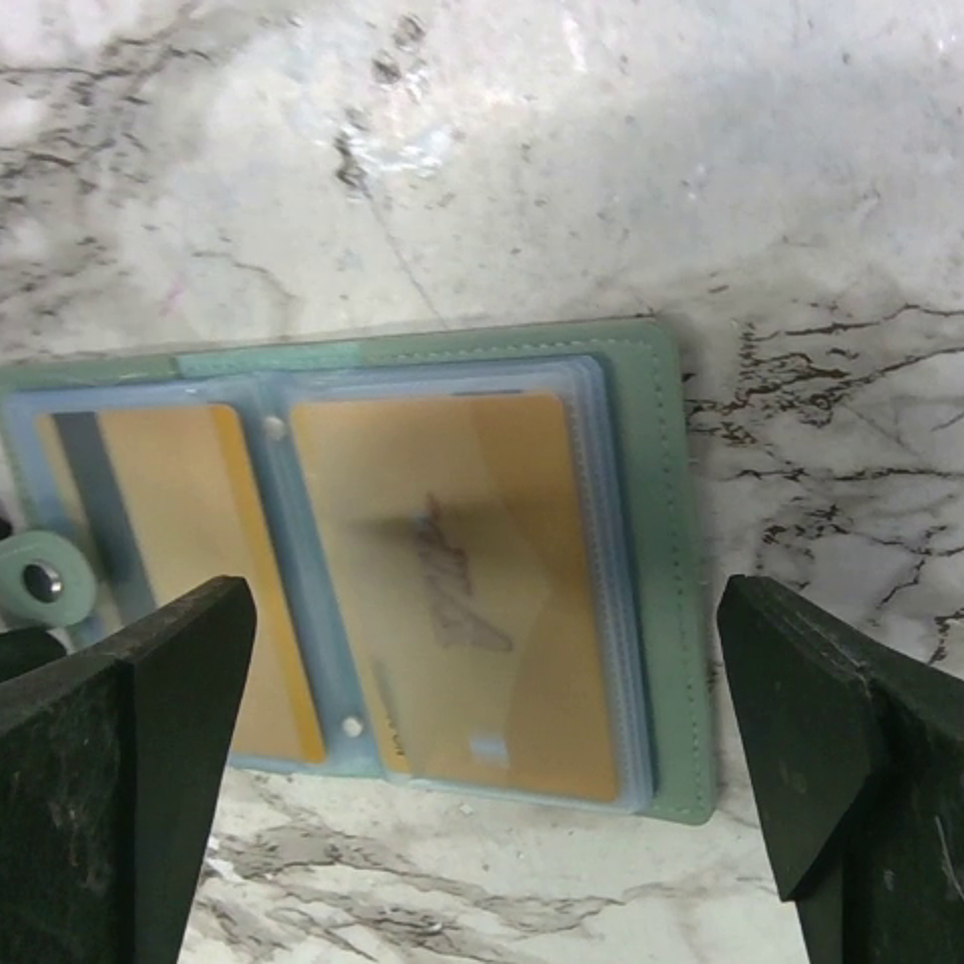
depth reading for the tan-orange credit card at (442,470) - 17 cm
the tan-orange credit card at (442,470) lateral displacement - 1 cm left
